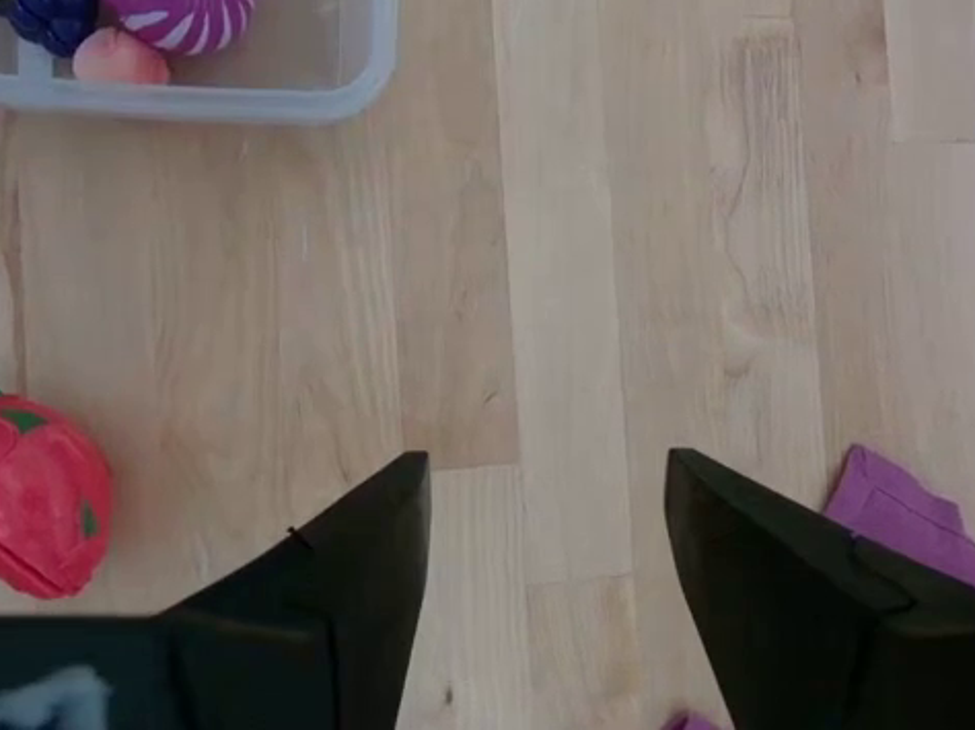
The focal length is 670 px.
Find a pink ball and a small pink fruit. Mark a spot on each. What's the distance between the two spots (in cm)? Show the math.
Pink ball: pixel (188, 21), depth ≈ 22.5 cm
Small pink fruit: pixel (116, 58), depth ≈ 22.2 cm
Difference across the image ≈ 2.7 cm
Depth difference = 22.5 - 22.2 = 0.3 cm
Total distance = √(difference across the image² + depth difference²) = √(2.7² + 0.3²) = 2.7 cm
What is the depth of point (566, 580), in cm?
27.8
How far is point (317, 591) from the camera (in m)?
0.062
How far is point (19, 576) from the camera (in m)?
0.210
